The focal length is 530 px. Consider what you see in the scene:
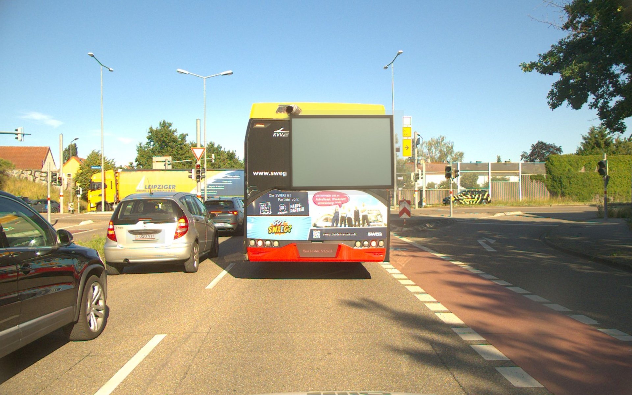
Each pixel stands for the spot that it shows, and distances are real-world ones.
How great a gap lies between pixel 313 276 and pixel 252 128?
2897 millimetres

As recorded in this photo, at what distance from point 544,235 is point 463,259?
8751 mm

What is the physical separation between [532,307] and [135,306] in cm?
563

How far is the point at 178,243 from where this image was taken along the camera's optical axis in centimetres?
1025

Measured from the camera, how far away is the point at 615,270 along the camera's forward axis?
36.9 feet

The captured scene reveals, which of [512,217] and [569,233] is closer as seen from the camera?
[569,233]

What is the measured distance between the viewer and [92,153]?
226ft

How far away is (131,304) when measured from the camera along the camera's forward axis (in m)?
7.73

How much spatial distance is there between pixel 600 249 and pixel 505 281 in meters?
6.06

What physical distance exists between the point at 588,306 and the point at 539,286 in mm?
1586

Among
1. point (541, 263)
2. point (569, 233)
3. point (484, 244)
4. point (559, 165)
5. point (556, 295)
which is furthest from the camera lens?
point (559, 165)

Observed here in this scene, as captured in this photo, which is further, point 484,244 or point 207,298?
point 484,244

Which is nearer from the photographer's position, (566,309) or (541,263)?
(566,309)

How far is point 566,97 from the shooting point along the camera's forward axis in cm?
1446

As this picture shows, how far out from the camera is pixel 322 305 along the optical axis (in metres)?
7.56

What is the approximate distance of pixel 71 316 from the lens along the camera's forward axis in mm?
5148

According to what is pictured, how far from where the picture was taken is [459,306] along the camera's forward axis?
7.38 metres

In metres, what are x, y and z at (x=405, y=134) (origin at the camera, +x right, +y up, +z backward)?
(4.91, 3.32, -30.82)

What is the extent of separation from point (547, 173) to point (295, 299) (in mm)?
65184

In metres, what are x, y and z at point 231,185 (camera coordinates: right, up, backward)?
(-8.64, 0.78, -51.09)

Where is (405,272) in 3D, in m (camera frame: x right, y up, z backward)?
(1.69, -1.50, -10.74)

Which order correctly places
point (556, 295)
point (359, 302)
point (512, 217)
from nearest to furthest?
point (359, 302)
point (556, 295)
point (512, 217)

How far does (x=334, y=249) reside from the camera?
918 cm
